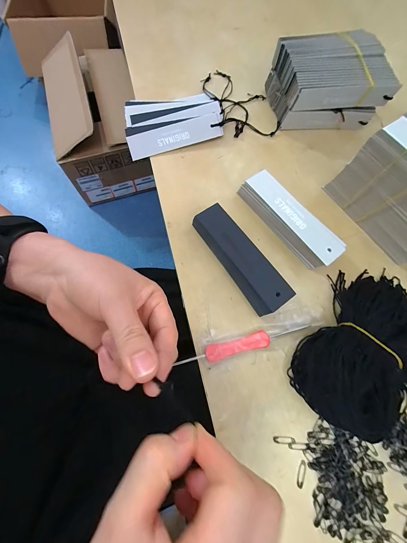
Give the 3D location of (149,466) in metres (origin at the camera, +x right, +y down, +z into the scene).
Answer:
(-0.031, 0.102, 0.147)

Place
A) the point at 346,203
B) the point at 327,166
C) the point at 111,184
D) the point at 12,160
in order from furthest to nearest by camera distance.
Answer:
the point at 12,160 → the point at 111,184 → the point at 327,166 → the point at 346,203

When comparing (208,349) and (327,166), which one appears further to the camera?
(327,166)

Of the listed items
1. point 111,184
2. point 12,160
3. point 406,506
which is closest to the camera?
point 406,506

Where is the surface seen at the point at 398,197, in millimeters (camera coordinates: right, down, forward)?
(195, -78, 253)

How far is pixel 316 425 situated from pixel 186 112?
0.384m

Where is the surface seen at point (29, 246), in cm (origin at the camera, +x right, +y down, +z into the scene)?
(-15.4, -2.4, 20.3)

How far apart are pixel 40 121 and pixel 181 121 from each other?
1.442 meters

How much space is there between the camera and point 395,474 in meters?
0.253

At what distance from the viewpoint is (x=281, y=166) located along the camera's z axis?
1.085 feet

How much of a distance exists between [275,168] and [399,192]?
14.0cm

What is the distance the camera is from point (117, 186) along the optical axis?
0.991 m

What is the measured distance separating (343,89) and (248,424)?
39.0cm

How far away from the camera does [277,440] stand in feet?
0.811

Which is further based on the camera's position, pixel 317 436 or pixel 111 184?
pixel 111 184

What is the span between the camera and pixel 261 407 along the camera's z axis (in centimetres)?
25.2

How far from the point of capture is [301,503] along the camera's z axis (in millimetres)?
237

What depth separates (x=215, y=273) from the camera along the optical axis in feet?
0.922

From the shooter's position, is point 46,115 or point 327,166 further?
point 46,115

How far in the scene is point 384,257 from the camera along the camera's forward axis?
0.307m

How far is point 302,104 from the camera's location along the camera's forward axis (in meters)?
0.301

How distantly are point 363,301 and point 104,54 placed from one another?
1.259m

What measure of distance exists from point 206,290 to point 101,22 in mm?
1404
